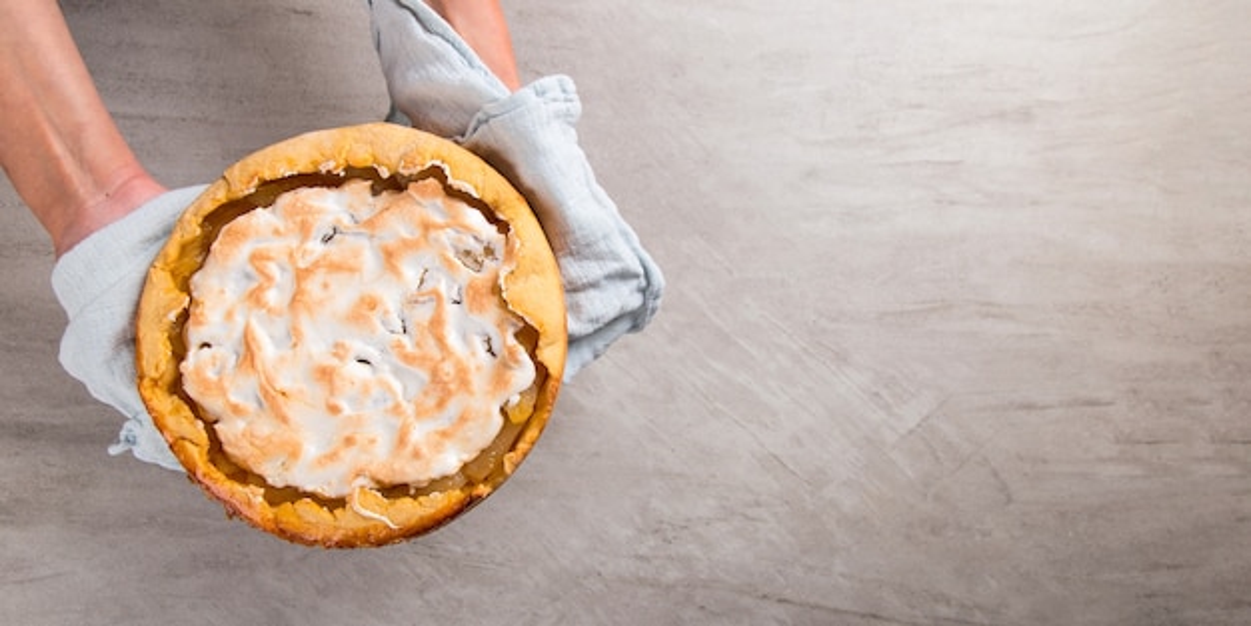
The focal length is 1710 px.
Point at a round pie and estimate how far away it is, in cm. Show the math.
Pixel: (352, 337)
Endpoints: (172, 445), (536, 225)
Size in the image = sqrt((536 - 172)^2 + (445 - 225)^2) = 425 px
Real size ≈ 24.6 cm
Depth = focal length * real size / size in the image = 1710 * 24.6 / 425 = 99.0 cm
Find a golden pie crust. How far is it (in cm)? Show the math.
Pixel: (332, 169)
Endpoints: (240, 517), (456, 145)
Size in the image = sqrt((456 - 240)^2 + (517 - 145)^2) = 430 px
Real size ≈ 24.9 cm
Depth = focal length * real size / size in the image = 1710 * 24.9 / 430 = 99.0 cm
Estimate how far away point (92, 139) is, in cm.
105.8
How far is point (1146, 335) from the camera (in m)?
1.365
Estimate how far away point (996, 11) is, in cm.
137.0
